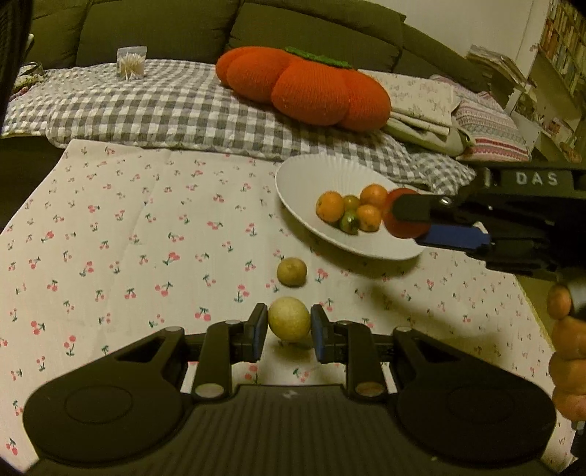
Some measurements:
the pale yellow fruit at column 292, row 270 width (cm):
3
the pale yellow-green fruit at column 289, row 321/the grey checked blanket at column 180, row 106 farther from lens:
grey checked blanket
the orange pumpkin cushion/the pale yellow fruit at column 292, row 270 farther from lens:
orange pumpkin cushion
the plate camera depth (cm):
36
